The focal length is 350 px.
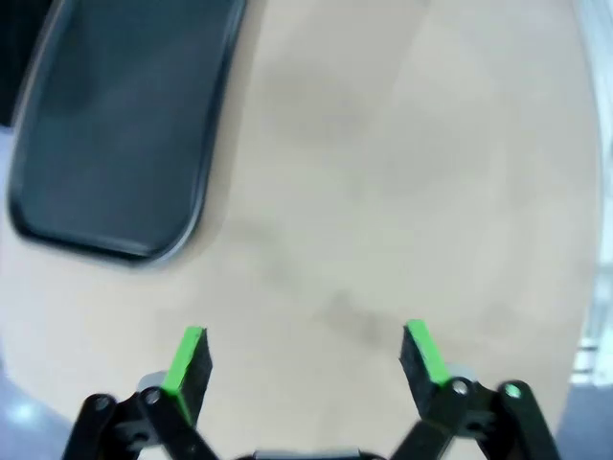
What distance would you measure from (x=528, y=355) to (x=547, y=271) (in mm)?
60

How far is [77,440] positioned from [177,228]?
0.634 ft

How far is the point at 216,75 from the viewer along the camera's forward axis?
9.49 inches

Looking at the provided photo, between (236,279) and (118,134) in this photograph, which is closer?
(236,279)

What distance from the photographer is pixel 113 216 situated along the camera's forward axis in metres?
0.258

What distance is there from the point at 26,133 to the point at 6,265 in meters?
0.153

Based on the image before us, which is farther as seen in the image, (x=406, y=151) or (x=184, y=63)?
(x=184, y=63)

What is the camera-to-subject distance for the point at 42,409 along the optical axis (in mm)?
281

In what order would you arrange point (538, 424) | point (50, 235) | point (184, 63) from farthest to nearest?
point (50, 235)
point (184, 63)
point (538, 424)

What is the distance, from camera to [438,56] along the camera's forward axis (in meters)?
0.215

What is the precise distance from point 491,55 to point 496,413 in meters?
0.239

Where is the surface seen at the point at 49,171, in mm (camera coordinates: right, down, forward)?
(-256, -65, 275)

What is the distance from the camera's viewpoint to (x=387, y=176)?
0.727 ft

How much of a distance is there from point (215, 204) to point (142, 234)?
0.067 metres

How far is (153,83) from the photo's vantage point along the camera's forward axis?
25.3 cm

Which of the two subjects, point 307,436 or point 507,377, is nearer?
point 507,377

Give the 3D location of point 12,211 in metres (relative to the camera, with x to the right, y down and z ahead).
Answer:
(-0.316, -0.027, 0.278)

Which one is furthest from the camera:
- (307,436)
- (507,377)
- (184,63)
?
(184,63)

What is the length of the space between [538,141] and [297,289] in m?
0.202

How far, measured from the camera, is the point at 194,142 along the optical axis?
0.245m

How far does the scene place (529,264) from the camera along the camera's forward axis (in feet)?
0.666

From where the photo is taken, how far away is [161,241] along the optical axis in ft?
0.816

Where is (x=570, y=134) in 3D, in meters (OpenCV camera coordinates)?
(0.196, -0.075, 0.197)
